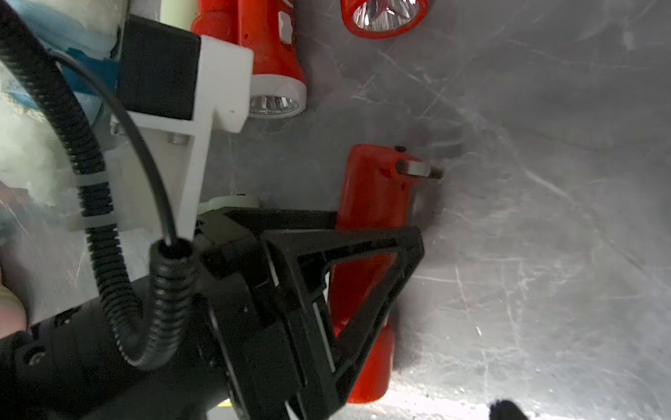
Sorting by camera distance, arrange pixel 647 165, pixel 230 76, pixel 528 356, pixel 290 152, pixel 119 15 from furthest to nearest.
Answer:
1. pixel 119 15
2. pixel 290 152
3. pixel 528 356
4. pixel 647 165
5. pixel 230 76

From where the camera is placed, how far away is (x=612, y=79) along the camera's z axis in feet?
0.571

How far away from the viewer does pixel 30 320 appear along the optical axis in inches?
19.96

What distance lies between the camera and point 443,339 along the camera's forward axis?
21.8cm

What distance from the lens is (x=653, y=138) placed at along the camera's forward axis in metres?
0.167

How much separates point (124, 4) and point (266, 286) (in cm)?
34.2

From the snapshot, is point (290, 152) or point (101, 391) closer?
point (101, 391)

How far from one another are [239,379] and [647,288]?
0.541ft

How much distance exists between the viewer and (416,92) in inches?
8.84

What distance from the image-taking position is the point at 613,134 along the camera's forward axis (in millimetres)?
175

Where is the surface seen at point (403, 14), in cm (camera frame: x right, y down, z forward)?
(3.6, -9.6, 21.1)

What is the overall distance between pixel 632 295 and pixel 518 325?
48 mm

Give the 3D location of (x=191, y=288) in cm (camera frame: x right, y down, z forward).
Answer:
(-3.7, 1.9, 10.7)

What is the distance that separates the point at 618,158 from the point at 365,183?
111 mm

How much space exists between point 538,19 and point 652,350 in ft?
0.471

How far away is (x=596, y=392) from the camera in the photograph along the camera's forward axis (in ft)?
0.593

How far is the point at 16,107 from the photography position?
1.114 feet

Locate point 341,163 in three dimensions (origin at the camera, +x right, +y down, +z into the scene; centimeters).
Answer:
(0.4, -2.7, 25.3)

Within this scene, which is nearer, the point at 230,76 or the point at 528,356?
the point at 230,76

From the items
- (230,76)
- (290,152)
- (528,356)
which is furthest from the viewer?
(290,152)

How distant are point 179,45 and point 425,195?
0.470 feet

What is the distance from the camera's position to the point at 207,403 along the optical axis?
0.152 metres

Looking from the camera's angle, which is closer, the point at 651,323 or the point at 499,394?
the point at 651,323
